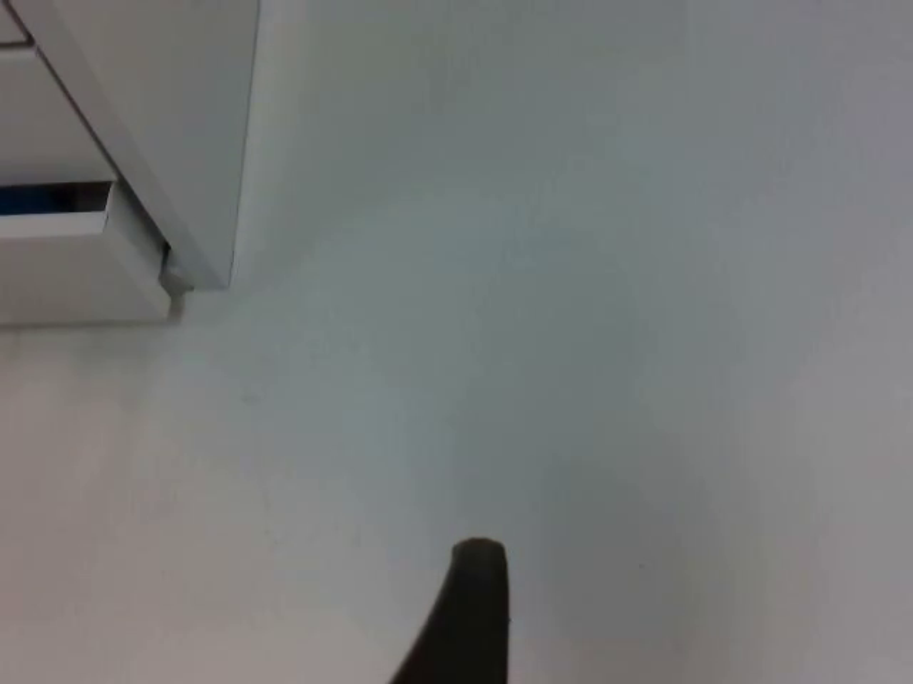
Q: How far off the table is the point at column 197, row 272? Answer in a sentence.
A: Relative to the table, the height of the point at column 197, row 272 is 1.8 centimetres.
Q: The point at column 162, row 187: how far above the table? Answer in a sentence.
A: The point at column 162, row 187 is 8.7 centimetres above the table.
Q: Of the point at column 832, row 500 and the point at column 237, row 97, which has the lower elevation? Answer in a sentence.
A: Of the point at column 832, row 500 and the point at column 237, row 97, the point at column 832, row 500 is lower.
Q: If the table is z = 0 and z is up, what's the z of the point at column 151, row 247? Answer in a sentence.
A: Measured up from the table, the point at column 151, row 247 is at 4.9 centimetres.
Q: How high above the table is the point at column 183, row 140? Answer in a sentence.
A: The point at column 183, row 140 is 7.7 centimetres above the table.
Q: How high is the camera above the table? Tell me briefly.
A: The lens's height over the table is 39.0 centimetres.
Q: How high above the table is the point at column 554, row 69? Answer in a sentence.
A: Measured up from the table, the point at column 554, row 69 is at 0.0 centimetres.
